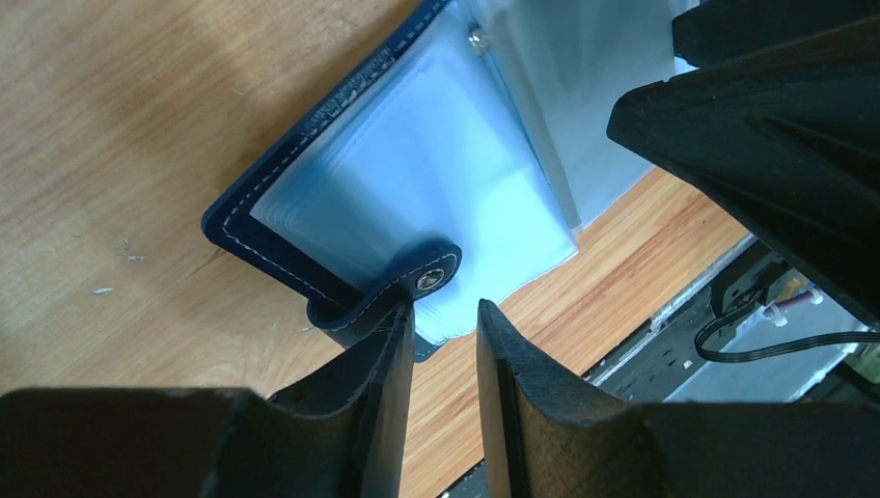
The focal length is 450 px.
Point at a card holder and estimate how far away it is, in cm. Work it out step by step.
Position in the image: (408, 178)
Edges: (309, 308), (546, 83)
Size in pixels = √((546 − 309)² + (308 − 83)²) = 327 px
Real size ≈ 9.3 cm
Depth = focal length × real size ÷ size in pixels = 450 × 9.3 ÷ 327 = 12.8 cm
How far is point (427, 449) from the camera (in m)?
0.219
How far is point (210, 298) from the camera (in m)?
0.119
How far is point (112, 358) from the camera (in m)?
0.115
